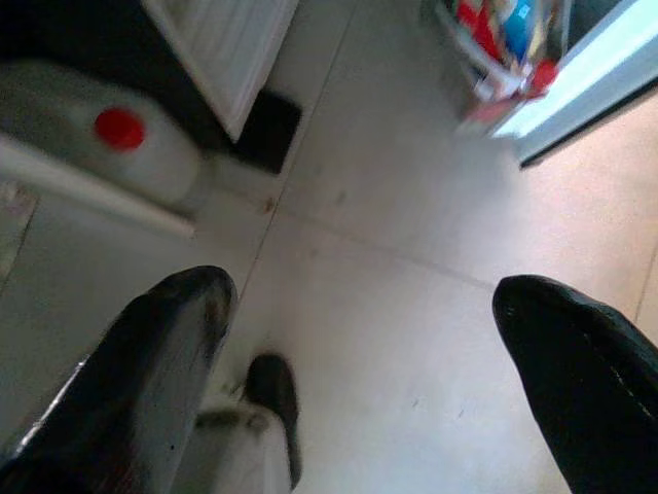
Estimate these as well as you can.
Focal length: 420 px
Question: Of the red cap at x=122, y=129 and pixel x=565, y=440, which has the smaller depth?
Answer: pixel x=565, y=440

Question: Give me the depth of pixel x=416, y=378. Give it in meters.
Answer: 0.640m

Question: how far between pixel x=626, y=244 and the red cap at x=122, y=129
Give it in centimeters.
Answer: 72.4cm

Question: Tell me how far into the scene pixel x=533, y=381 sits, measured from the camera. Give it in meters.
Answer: 0.087m

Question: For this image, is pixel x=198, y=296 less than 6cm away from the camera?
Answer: no

